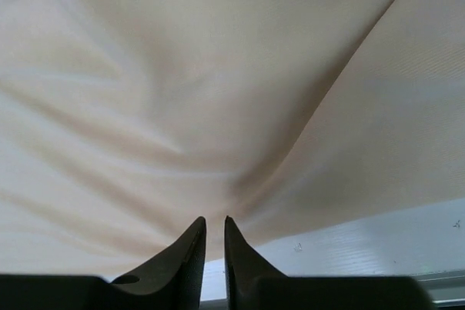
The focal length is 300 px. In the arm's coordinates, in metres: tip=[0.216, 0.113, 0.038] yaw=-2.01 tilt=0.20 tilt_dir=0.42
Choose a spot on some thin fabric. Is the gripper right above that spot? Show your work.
Thin fabric: at (291, 117)
Going straight down, the gripper lands at: (224, 183)
Offset right in the picture ≈ 0.031 m
Offset up in the picture ≈ 0.044 m
Picture right, in the arm's axes = (cos(yaw), sin(yaw)) = (cos(-2.01), sin(-2.01)) = (-0.425, -0.905)
Picture up, in the arm's axes = (-sin(yaw), cos(yaw)) = (0.905, -0.425)
Move = offset right · picture right + offset up · picture up = 0.031 · (-0.425, -0.905) + 0.044 · (0.905, -0.425) = (0.027, -0.047) m
Target = tip + move = (0.216, 0.113) + (0.027, -0.047) = (0.243, 0.066) m
Distance to move = √(0.027² + (-0.047)²) = 0.054 m
Lined up (within 0.02 m)? 0.054 ≥ 0.02, so no
